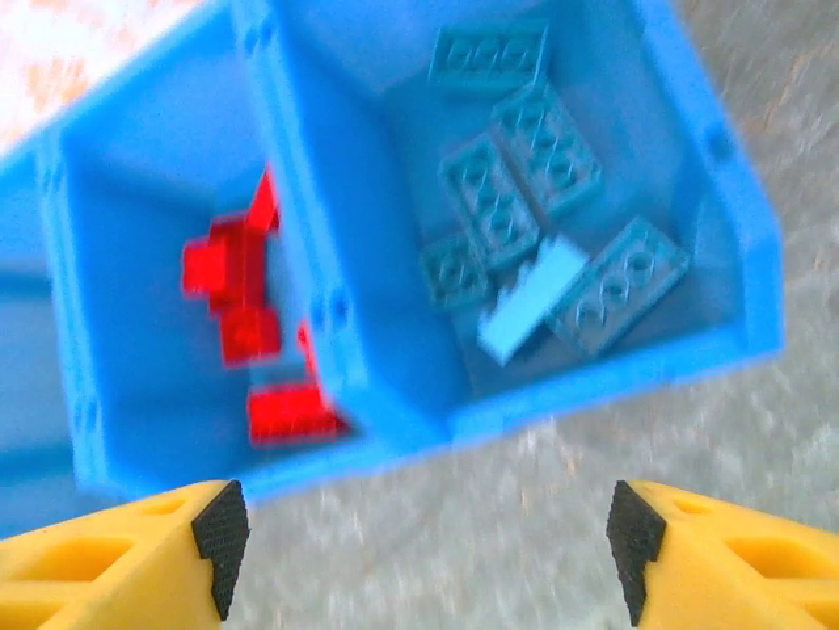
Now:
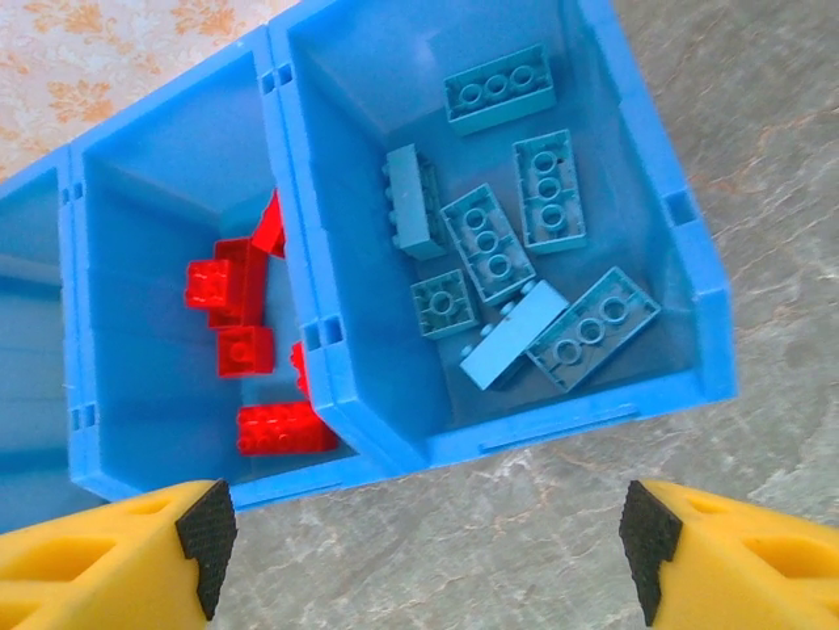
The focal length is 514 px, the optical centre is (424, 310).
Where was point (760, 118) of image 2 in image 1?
[794, 43]
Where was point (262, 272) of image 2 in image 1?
[261, 252]
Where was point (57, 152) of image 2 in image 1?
[31, 137]
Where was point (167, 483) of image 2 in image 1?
[179, 477]
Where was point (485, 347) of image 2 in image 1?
[501, 314]
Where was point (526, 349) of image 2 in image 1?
[544, 314]
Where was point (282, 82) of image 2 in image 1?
[263, 42]
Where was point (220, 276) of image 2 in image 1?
[217, 259]
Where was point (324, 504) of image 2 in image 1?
[343, 486]
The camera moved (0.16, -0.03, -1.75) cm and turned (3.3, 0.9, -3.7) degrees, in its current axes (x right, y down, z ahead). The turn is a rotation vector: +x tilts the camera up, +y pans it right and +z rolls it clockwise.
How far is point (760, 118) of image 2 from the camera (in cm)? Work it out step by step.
In image 1: (794, 43)
Lens distortion: small
Corrected for the turn = (794, 43) rotated by (-3.3, -0.9, 3.7) degrees = (787, 105)
Parallax in x = 787 − 760 = 27 px
Pixels from centre = 787 − 424 = 363 px
Depth = (focal length × move right − pixels from centre × move ahead) ÷ parallax = (514 × 0.16 − 363 × (-1.75)) ÷ 27 = (82.24 − (-635.25)) ÷ 27 = 717.49 ÷ 27 = 26.6 cm
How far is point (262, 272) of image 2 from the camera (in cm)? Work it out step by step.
In image 1: (261, 252)
Lens distortion: small
Corrected for the turn = (261, 252) rotated by (-3.3, -0.9, 3.7) degrees = (256, 271)
Parallax in x = 256 − 262 = -6 px, too small to triangulate
Depth by eye ≈ 36.3 cm
